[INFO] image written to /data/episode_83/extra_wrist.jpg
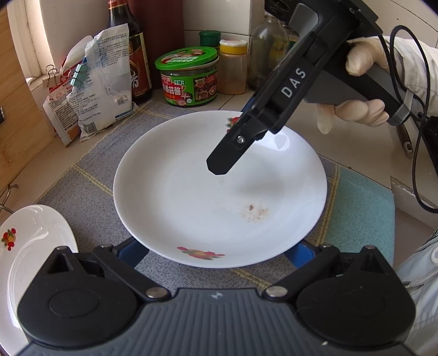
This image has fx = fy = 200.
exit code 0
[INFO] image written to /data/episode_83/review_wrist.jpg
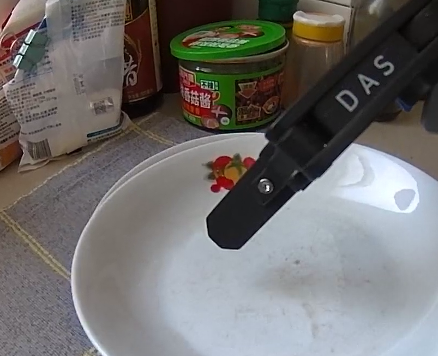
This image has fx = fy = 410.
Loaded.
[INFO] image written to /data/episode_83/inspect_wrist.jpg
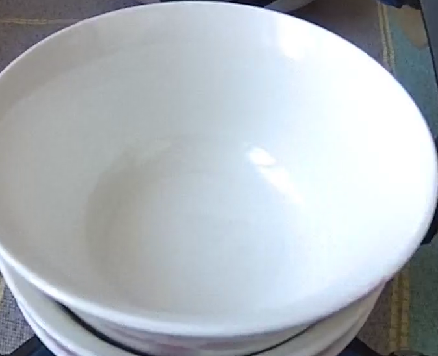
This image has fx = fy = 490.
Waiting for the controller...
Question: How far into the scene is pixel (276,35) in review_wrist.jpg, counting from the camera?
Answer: Looks like 342 millimeters.

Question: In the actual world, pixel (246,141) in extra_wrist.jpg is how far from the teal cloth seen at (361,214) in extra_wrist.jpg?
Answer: ~176 millimeters

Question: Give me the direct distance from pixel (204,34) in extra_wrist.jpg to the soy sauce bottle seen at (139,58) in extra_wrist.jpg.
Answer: It's about 122 millimeters.

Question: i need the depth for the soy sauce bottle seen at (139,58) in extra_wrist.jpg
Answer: 272 millimeters from the camera.

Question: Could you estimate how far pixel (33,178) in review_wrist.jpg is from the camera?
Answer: 334 millimeters, roughly.

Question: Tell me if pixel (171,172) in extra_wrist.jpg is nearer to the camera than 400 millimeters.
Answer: Yes

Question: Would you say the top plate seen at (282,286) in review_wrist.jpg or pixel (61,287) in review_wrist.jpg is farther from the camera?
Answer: That's pixel (61,287) in review_wrist.jpg.

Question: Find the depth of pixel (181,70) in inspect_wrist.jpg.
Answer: The camera is 146 millimeters from pixel (181,70) in inspect_wrist.jpg.

